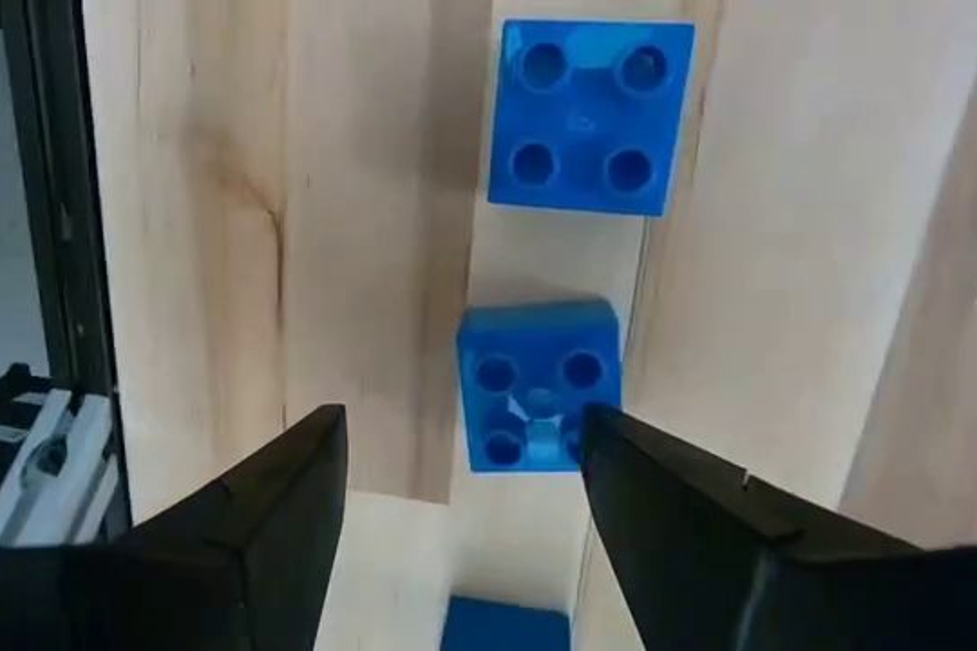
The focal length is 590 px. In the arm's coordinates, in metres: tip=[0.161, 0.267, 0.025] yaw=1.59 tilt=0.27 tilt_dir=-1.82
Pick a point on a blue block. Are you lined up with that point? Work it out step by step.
Blue block: pixel (538, 351)
Where the gripper would land: (479, 409)
Offset right in the picture ≈ 0.010 m
Offset up in the picture ≈ 0.013 m
Picture right, in the arm's axes = (cos(yaw), sin(yaw)) = (cos(1.59), sin(1.59)) = (-0.019, 1.000)
Picture up, in the arm's axes = (-sin(yaw), cos(yaw)) = (-1.000, -0.019)
Move = offset right * picture right + offset up * picture up = 0.010 * (-0.019, 1.000) + 0.013 * (-1.000, -0.019) = (-0.013, 0.010) m
Goal = tip + move = (0.161, 0.267) + (-0.013, 0.010) = (0.148, 0.277) m
Distance to move = sqrt((-0.013)^2 + 0.010^2) = 0.016 m
Lined up (within 0.02 m)? 0.016 < 0.02, so yes
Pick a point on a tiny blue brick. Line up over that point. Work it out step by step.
Tiny blue brick: pixel (590, 82)
Where the gripper would land: (479, 409)
Offset right in the picture ≈ 0.016 m
Offset up in the picture ≈ 0.061 m
Picture right, in the arm's axes = (cos(yaw), sin(yaw)) = (cos(1.59), sin(1.59)) = (-0.019, 1.000)
Picture up, in the arm's axes = (-sin(yaw), cos(yaw)) = (-1.000, -0.019)
Move = offset right * picture right + offset up * picture up = 0.016 * (-0.019, 1.000) + 0.061 * (-1.000, -0.019) = (-0.061, 0.015) m
Goal = tip + move = (0.161, 0.267) + (-0.061, 0.015) = (0.100, 0.282) m
Distance to move = sqrt((-0.061)^2 + 0.015^2) = 0.063 m
Lined up already (within 0.02 m)? 0.063 >= 0.02, so no
